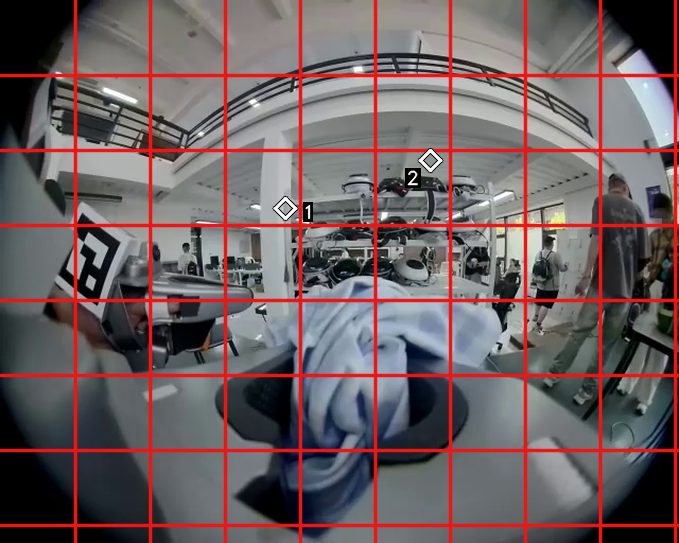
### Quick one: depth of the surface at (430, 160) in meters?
2.1 m

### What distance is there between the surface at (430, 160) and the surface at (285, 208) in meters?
2.3 m

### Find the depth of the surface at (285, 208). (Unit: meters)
1.5 m

